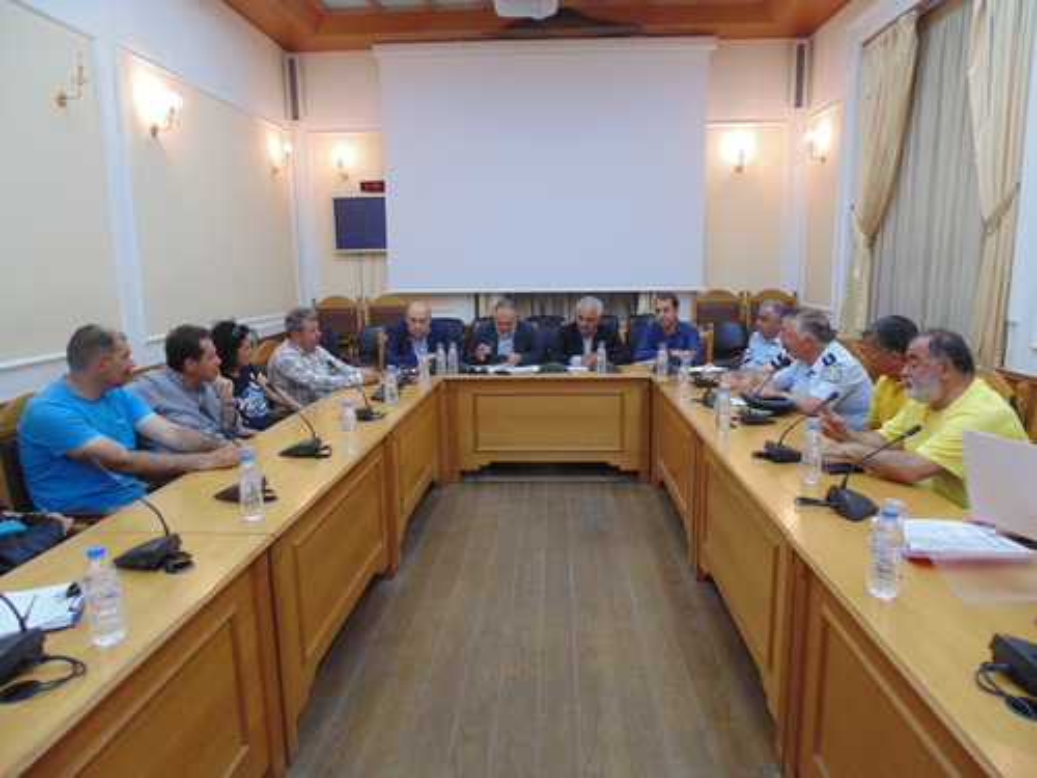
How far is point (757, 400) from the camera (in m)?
3.168
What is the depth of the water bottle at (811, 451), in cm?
235.1
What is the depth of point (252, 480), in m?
2.003
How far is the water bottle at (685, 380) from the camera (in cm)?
385.0
